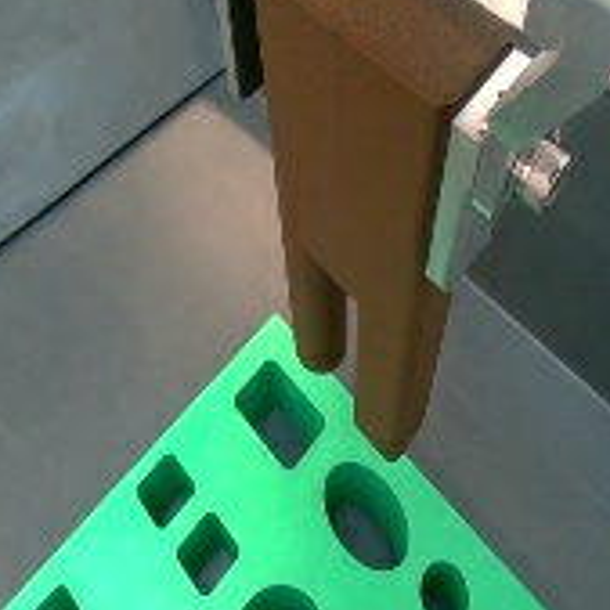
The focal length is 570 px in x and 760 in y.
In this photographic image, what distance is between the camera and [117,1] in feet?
1.732

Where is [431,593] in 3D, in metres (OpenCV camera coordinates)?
(0.078, 0.133, 0.349)

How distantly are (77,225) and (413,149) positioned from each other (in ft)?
1.432

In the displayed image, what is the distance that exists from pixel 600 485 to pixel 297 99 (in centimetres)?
34.6

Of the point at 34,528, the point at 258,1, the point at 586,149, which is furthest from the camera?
the point at 34,528

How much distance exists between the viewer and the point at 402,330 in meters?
0.160

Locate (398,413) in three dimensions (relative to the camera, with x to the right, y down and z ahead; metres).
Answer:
(0.032, 0.028, 0.193)

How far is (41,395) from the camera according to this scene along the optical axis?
1.381ft

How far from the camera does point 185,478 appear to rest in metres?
0.359

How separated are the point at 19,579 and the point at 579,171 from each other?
0.406m

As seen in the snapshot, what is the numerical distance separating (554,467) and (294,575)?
0.197 meters

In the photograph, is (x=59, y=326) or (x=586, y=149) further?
(x=59, y=326)

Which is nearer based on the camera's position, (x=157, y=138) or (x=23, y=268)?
(x=23, y=268)

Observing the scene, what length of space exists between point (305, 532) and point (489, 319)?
210mm

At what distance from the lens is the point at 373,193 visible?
136mm

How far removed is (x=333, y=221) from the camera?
0.519 ft

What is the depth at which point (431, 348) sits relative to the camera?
0.174m

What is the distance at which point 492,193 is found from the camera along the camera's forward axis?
112 mm

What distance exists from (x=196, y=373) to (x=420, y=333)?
292 mm

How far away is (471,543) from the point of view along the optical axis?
321 mm

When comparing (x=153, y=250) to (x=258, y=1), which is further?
(x=153, y=250)

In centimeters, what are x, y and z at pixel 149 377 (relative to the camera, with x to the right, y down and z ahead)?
(-11.6, 4.0, 42.8)

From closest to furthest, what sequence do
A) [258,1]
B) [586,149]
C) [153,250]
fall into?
1. [258,1]
2. [586,149]
3. [153,250]
